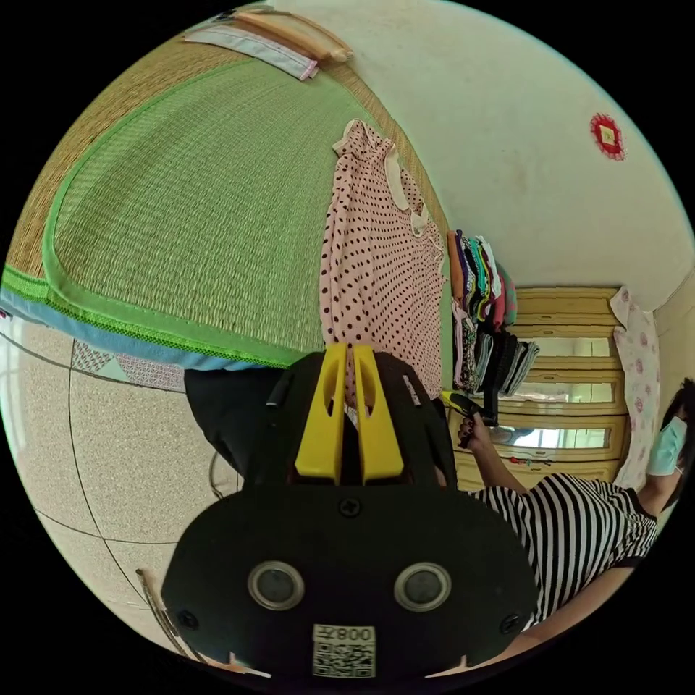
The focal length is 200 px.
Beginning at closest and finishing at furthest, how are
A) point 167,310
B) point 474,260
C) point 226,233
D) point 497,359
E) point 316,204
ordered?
point 167,310, point 226,233, point 316,204, point 474,260, point 497,359

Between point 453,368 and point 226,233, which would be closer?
point 226,233

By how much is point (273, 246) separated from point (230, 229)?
7.1 cm

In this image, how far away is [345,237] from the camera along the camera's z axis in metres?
0.398

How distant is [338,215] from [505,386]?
6.850ft

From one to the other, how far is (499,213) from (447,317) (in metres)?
1.108

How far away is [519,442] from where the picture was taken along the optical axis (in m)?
1.780

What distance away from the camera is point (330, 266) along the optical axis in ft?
1.174

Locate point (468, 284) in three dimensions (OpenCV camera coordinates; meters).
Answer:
(0.852, -0.496, 1.265)

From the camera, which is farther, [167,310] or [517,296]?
[517,296]

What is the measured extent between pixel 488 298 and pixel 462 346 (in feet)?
1.293

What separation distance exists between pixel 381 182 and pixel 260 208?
0.533m

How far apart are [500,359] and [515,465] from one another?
4.531 feet

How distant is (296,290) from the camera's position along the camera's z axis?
1.005 ft

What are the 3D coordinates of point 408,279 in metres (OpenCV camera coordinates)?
(0.203, -0.253, 0.658)

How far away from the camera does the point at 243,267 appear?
240mm

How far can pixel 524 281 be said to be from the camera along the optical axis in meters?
1.906

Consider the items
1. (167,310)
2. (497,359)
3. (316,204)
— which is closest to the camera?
(167,310)

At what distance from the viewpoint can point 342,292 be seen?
0.371 meters

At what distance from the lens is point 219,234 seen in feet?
0.686

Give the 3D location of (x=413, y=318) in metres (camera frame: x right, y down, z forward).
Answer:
(0.215, -0.118, 0.666)

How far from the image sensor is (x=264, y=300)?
0.865ft

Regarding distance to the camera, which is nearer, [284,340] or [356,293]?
[284,340]
